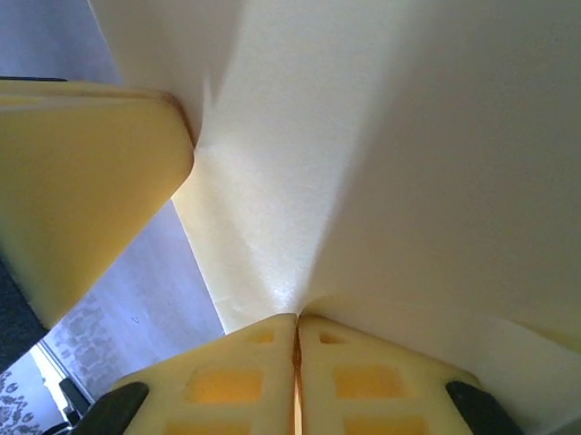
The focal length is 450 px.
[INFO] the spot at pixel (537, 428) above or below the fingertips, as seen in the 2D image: Below
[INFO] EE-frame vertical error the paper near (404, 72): 2.3in up
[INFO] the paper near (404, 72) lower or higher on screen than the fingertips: Higher
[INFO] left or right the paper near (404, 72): Right
